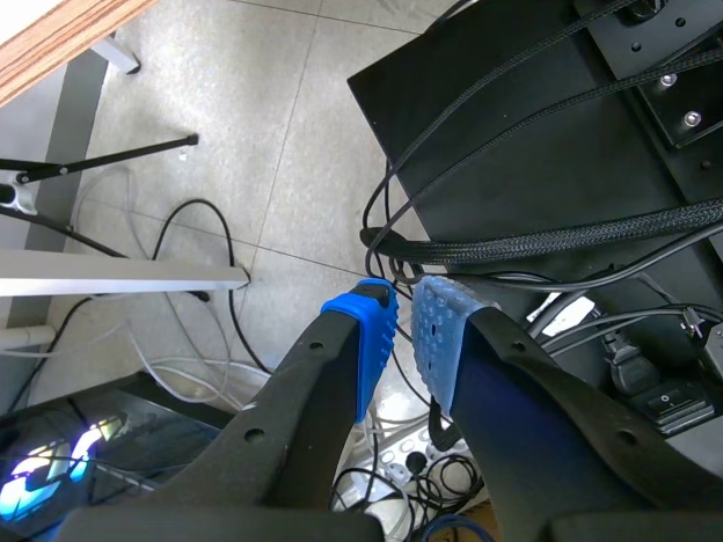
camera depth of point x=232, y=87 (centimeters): 95.8
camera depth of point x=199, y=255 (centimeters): 96.6
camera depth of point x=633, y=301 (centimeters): 30.5
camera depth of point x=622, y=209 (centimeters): 31.3
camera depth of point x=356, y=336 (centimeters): 9.8
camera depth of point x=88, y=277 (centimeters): 46.0
